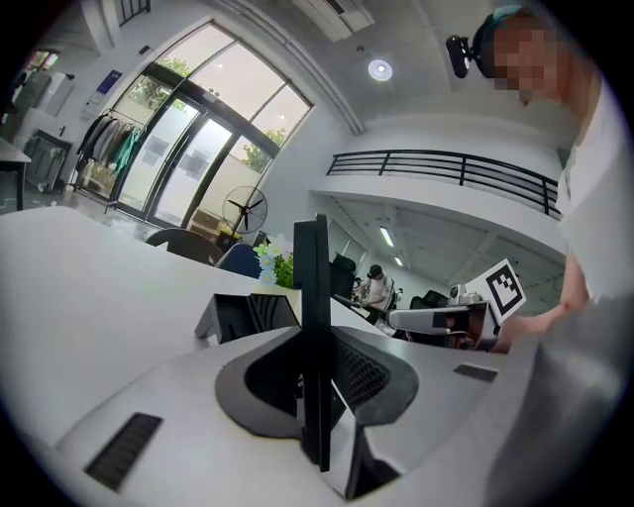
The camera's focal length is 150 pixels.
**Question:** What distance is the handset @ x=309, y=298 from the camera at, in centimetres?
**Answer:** About 9.3 centimetres

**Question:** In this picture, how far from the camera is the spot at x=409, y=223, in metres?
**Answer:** About 3.079 metres

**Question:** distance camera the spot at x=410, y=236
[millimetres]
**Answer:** About 3583 millimetres

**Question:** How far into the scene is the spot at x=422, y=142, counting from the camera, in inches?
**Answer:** About 92.8 inches

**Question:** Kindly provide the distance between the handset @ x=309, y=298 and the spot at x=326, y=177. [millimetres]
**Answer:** About 3826 millimetres

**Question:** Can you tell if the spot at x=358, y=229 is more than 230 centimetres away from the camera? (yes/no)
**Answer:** Yes

